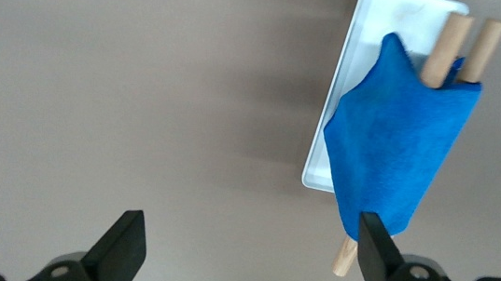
Input: how far in front of the tool tip is the towel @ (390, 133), along the approach
[inches]
Output: 4.3 inches
Input: How far off are the gripper fingertips from the white tray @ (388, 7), in inches?
Output: 10.7 inches
Input: Say whether the towel is left of the gripper. (yes/no)
Output: no
